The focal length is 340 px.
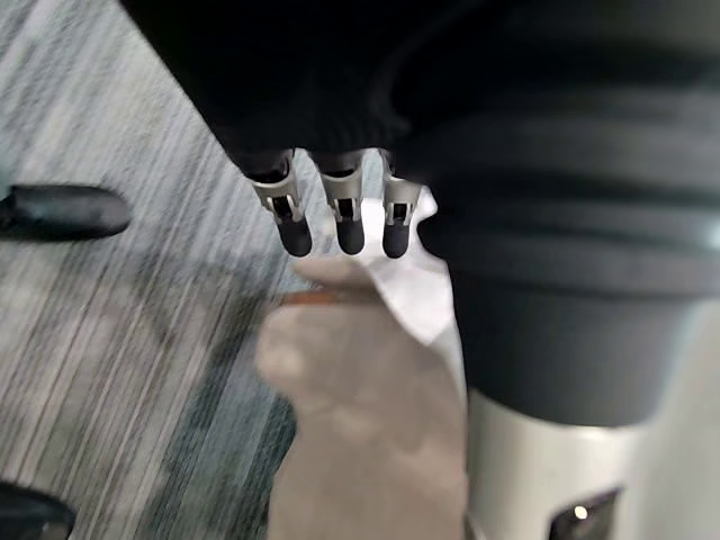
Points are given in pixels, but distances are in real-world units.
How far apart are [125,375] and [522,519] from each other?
19.31 inches

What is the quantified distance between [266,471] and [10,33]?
0.63 metres

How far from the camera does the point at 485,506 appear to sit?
8.3cm

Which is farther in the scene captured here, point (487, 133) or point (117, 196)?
point (117, 196)

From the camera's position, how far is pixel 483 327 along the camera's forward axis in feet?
0.24

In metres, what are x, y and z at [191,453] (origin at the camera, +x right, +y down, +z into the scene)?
(-0.236, 0.230, 0.455)

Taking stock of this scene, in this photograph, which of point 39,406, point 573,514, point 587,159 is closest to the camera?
point 587,159

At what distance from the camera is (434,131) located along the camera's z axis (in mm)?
61

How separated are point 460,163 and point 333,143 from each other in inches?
1.22

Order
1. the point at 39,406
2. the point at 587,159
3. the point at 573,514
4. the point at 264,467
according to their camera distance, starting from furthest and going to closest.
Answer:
the point at 264,467, the point at 39,406, the point at 573,514, the point at 587,159

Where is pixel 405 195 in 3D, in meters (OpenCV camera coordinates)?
(0.015, -0.036, 0.144)

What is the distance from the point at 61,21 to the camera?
0.41m

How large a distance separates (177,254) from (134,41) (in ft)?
0.93

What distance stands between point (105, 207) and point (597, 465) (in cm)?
51.2

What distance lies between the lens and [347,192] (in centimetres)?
14.9

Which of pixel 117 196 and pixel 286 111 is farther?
pixel 117 196

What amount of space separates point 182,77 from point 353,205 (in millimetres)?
97

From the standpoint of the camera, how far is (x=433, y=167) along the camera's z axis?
0.07 metres

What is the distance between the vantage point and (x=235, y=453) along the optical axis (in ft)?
1.57

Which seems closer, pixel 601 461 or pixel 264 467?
pixel 601 461

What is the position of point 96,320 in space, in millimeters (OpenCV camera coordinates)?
(-333, 48, 416)

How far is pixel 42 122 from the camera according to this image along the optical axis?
40.1 centimetres

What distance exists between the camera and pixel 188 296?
1.515ft
